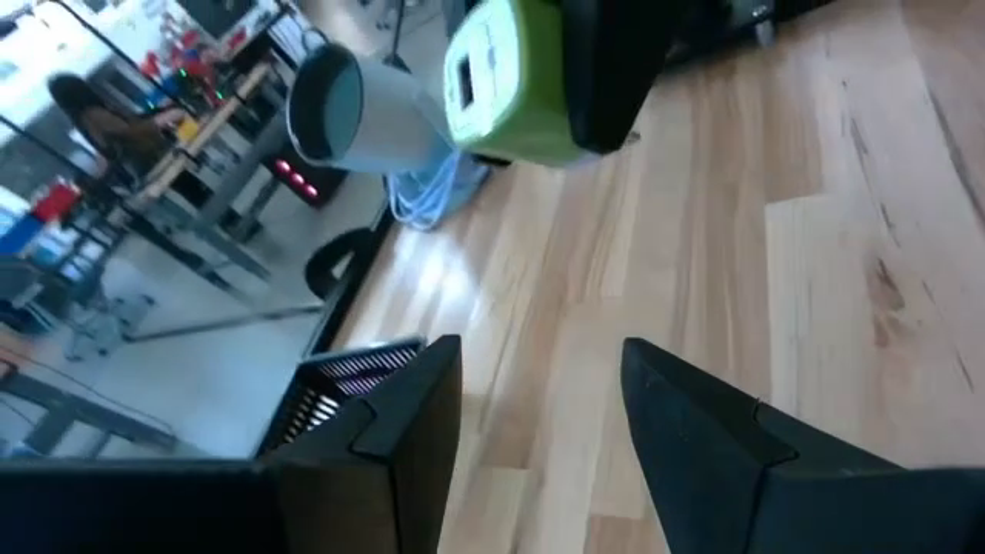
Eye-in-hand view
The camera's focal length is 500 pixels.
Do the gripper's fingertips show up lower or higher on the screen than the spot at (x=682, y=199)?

Lower

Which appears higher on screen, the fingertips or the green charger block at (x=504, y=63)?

The green charger block at (x=504, y=63)

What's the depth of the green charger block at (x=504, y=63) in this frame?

About 4 inches

